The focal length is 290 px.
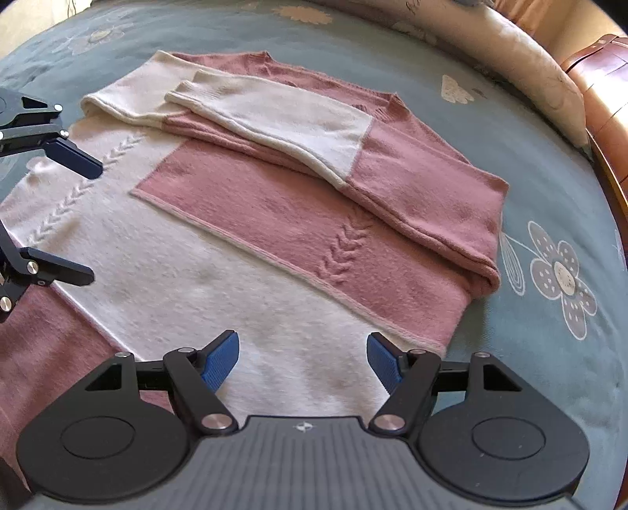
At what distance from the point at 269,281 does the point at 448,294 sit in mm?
131

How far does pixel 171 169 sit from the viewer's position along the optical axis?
0.22 metres

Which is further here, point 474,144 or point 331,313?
point 474,144

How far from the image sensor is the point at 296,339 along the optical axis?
0.580 ft

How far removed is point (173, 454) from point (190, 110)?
0.969ft

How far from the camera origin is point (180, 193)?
20.8 cm

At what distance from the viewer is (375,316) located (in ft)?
0.62

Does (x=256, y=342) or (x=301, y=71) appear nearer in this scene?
(x=256, y=342)

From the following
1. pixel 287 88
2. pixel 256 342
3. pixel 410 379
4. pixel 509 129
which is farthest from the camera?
pixel 509 129

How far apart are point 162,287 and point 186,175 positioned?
98 mm

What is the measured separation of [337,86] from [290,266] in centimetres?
26.1

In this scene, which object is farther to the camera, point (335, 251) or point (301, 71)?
point (301, 71)

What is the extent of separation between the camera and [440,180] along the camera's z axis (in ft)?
0.85

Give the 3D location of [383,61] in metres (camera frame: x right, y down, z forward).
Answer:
(0.138, -0.357, 0.396)

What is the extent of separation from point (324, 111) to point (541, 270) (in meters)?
0.29

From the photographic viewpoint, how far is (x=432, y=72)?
0.42 meters

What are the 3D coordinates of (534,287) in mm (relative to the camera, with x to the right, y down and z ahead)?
(242, 20, 235)

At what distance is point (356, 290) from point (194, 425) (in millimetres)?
154

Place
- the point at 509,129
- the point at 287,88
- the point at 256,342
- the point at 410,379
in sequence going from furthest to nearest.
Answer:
the point at 509,129, the point at 287,88, the point at 256,342, the point at 410,379

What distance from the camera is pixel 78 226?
184 mm

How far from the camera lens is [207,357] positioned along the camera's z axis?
0.10 metres

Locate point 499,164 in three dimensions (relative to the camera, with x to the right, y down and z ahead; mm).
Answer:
(270, -144, 317)

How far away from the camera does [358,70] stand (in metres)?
0.36
